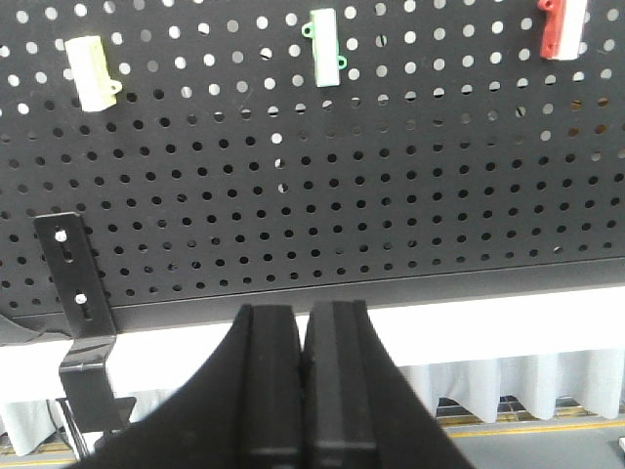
Is the separation between the red switch at pixel (562, 29) and the camera under 20 inches? Yes or no?

yes

The point at (78, 414) closer than the point at (547, 41)? Yes or no?

no

If you measured straight from the red switch at pixel (562, 29) to the point at (146, 257) with a ruler, what would you get?

11 inches

